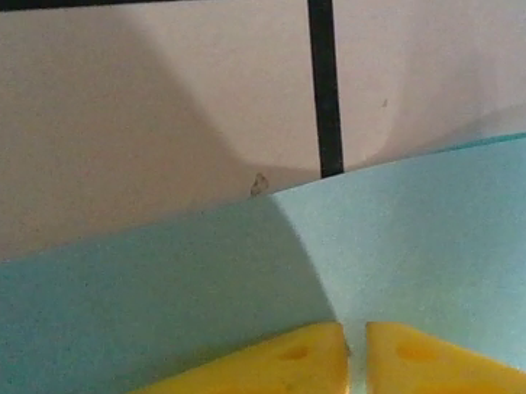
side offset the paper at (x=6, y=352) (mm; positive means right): -42
